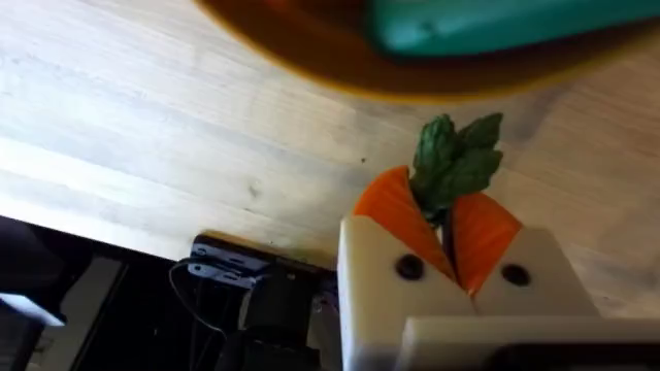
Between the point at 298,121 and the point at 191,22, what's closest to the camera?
The point at 191,22

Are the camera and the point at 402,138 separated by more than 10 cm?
Yes

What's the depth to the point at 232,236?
Roughly 34.2 cm

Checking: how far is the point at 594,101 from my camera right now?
Roughly 21.0 cm

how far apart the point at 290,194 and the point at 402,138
Roughly 10.0 cm

